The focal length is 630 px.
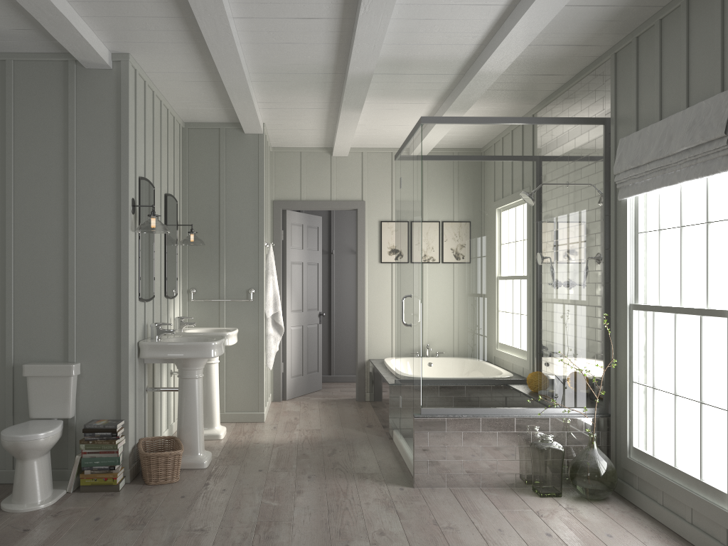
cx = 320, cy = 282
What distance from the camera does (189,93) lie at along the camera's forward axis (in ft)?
16.1

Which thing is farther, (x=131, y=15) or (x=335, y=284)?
(x=335, y=284)

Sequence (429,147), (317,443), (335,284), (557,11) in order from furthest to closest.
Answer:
(335,284) > (317,443) > (429,147) > (557,11)

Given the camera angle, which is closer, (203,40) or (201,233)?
(203,40)

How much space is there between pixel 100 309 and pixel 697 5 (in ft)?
12.3

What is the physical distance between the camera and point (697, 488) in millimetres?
3114

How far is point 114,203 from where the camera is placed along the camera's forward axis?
4.07 meters

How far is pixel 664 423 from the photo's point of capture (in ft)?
11.2

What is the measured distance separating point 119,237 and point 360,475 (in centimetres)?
224

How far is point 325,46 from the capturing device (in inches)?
155

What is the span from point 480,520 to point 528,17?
2697 millimetres

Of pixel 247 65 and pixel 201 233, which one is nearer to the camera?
pixel 247 65

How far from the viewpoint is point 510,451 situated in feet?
13.1

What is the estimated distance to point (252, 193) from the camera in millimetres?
5849

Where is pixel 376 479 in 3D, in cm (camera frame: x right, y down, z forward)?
(37, 130, 415)

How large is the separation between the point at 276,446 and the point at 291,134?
3080 mm

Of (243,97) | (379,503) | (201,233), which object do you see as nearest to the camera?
(379,503)

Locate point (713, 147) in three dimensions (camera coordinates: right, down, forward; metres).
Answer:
(1.81, -0.62, 2.89)

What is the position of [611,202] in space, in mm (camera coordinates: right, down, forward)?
(1836, -508, 3964)

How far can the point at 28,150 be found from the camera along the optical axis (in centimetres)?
406

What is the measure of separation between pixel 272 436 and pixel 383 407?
1.03m

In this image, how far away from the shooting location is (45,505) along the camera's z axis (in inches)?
143

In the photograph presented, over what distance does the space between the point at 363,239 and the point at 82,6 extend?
13.3 feet
